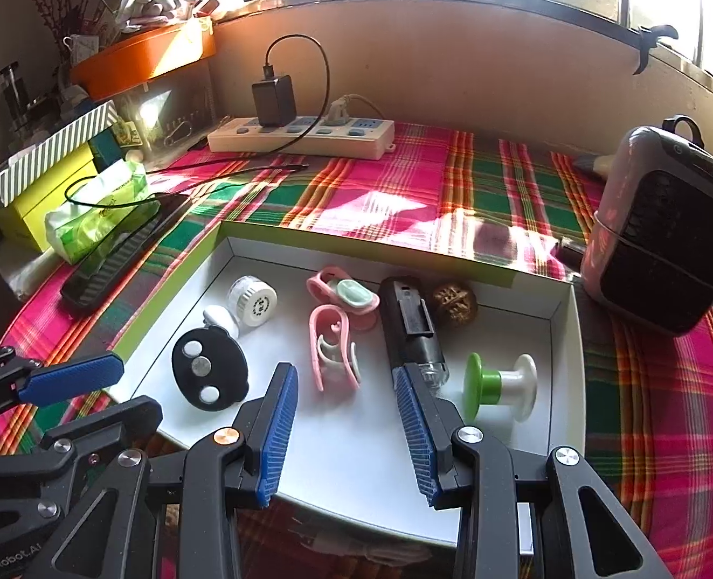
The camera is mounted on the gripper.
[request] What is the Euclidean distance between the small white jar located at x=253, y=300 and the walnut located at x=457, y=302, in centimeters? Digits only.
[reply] 11.5
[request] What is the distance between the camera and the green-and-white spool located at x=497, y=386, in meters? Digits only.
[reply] 0.138
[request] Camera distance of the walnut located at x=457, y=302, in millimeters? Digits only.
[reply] 176
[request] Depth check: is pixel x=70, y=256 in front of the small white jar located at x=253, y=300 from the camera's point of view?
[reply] No
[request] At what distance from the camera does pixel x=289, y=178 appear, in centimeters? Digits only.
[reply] 33.1
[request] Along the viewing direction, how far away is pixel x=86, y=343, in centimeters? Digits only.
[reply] 19.6
